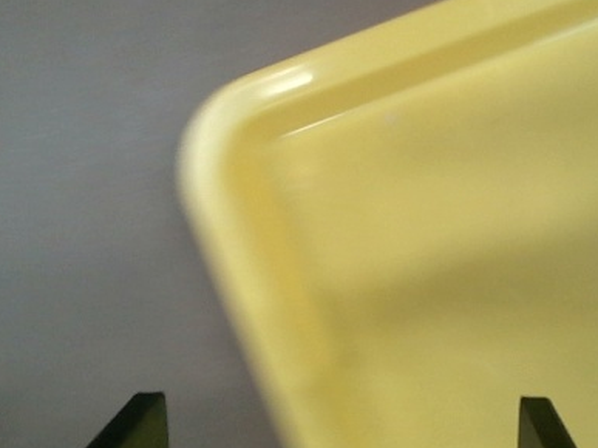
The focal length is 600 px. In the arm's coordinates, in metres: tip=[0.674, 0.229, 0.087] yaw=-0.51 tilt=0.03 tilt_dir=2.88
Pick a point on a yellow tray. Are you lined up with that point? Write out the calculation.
Yellow tray: pixel (572, 183)
Spot straight below the gripper: (367, 308)
Gap right in the image ≈ 0.084 m
Gap up in the image ≈ 0.053 m
Image right, in the arm's axes = (cos(yaw), sin(yaw)) = (cos(-0.51), sin(-0.51)) = (0.873, -0.488)
Image up, in the arm's axes = (-sin(yaw), cos(yaw)) = (0.488, 0.873)
Move = gap right * image right + gap up * image up = 0.084 * (0.873, -0.488) + 0.053 * (0.488, 0.873) = (0.099, 0.005) m
Goal = tip + move = (0.674, 0.229) + (0.099, 0.005) = (0.773, 0.234) m
Distance to move = sqrt(0.099^2 + 0.005^2) = 0.099 m
Lined up (within 0.02 m)? 0.099 >= 0.02, so no
